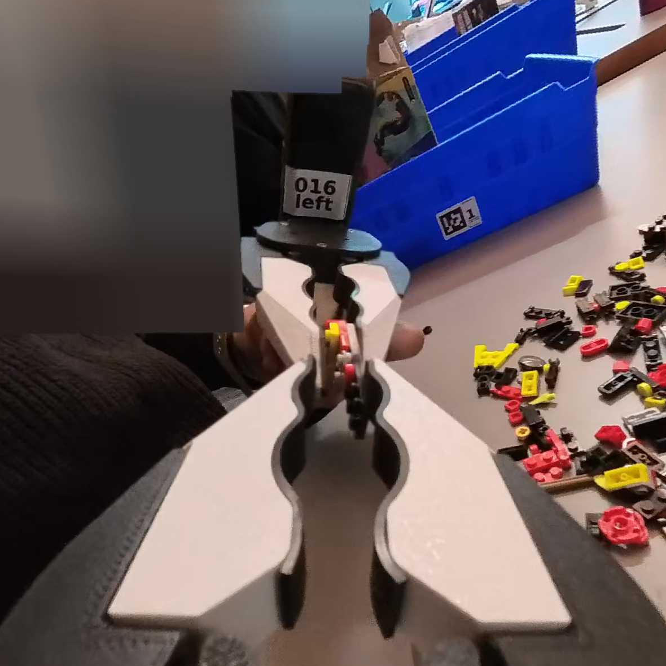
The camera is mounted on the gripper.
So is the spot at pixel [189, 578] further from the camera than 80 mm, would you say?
No.
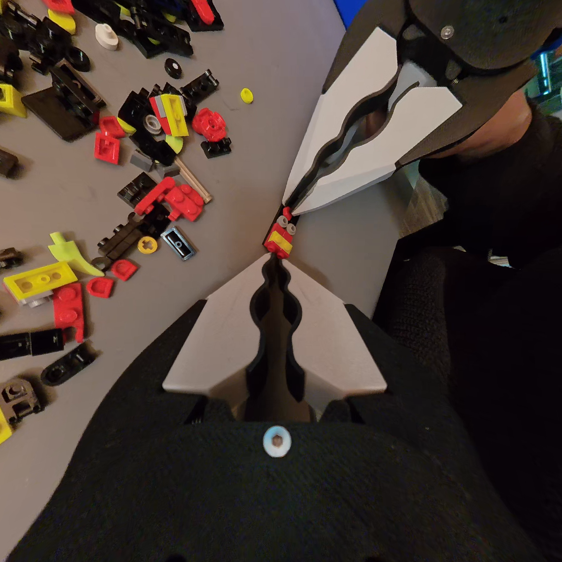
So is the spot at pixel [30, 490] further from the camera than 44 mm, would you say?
Yes.
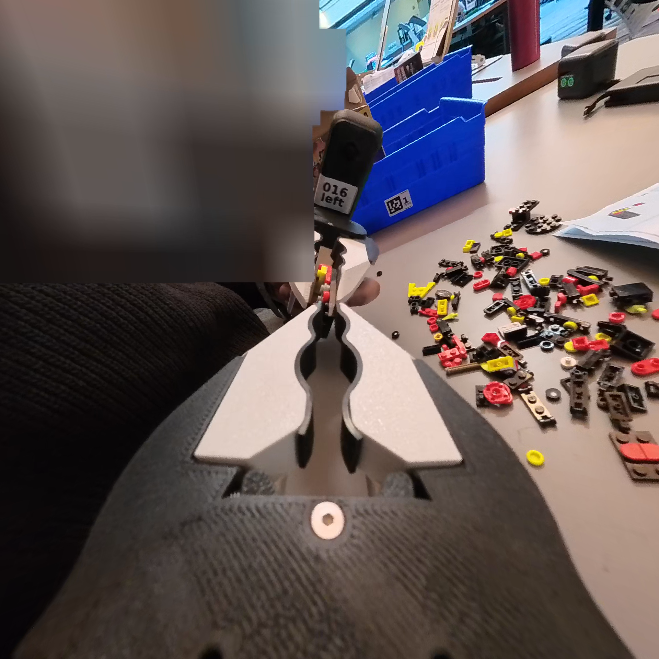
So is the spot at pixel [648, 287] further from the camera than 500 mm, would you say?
No.
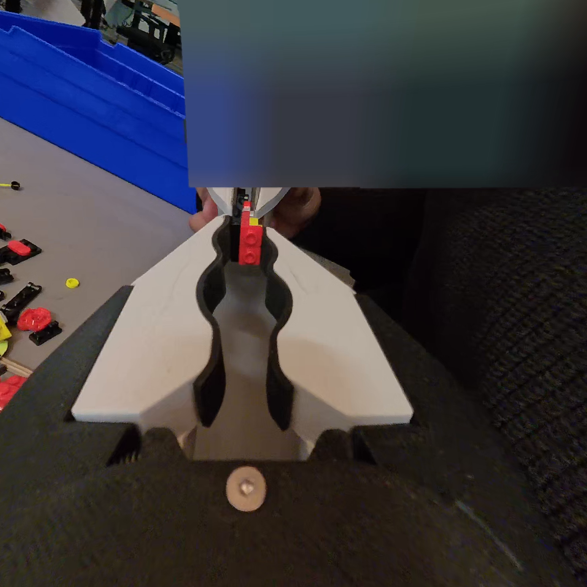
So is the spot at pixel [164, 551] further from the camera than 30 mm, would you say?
Yes.
